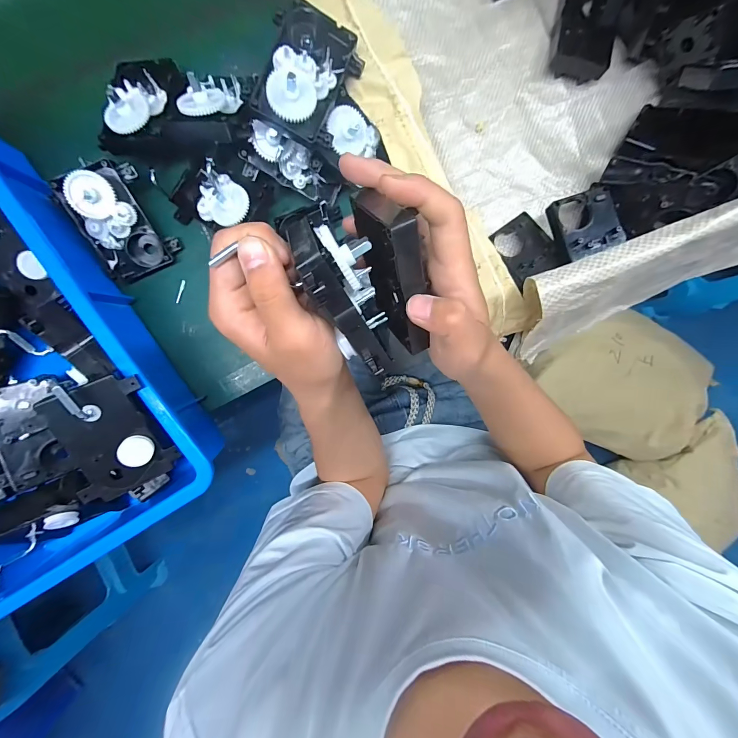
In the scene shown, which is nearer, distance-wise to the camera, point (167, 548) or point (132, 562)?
point (132, 562)

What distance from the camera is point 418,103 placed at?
322 millimetres

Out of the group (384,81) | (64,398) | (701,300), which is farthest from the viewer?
(701,300)

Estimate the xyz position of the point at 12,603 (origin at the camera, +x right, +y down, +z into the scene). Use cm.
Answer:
(-34.5, 22.7, 32.0)

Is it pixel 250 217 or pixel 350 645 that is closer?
pixel 350 645

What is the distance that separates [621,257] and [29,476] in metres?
0.577

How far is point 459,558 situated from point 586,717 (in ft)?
0.436

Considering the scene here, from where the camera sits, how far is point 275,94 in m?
0.277

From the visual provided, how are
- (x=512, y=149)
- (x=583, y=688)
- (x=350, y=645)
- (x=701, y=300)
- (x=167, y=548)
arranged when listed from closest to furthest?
(x=583, y=688) < (x=350, y=645) < (x=512, y=149) < (x=701, y=300) < (x=167, y=548)

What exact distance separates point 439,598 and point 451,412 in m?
0.283

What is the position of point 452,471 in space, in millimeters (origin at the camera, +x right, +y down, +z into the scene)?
(101, 124, 402)

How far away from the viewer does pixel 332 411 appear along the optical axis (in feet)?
0.893

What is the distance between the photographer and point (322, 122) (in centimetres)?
30.1

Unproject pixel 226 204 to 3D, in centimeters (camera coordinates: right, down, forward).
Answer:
(-13.9, -16.1, 32.4)

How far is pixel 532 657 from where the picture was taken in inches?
7.30

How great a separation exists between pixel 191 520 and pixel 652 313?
1788mm

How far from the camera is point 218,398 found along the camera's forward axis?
0.392 meters

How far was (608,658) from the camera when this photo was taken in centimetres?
18.0

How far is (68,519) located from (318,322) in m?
0.362

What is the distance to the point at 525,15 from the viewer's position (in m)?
0.369

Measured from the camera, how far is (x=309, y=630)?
0.236m

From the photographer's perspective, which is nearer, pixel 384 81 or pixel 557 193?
pixel 384 81

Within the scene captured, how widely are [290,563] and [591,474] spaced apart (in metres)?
0.302
